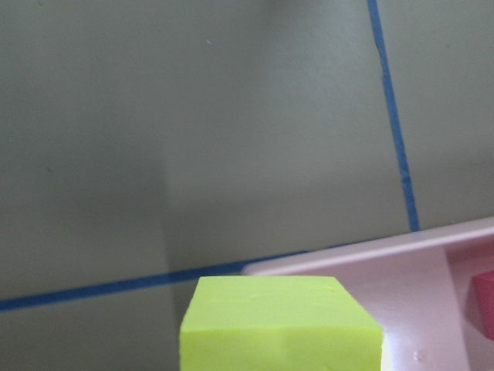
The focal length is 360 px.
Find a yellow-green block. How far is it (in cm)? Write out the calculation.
Position in the image: (255, 322)
Endpoints: (182, 323), (377, 323)
Size in the image = 377 - 182 = 195 px
Actual size: about 6.2 cm
Distance from the camera = focal length * actual size / size in the image = 360 * 6.2 / 195 = 11.4 cm
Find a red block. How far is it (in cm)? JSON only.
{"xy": [488, 316], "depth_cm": 34.3}
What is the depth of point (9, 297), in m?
0.293
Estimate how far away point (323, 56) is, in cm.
35.5
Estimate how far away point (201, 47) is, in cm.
33.9
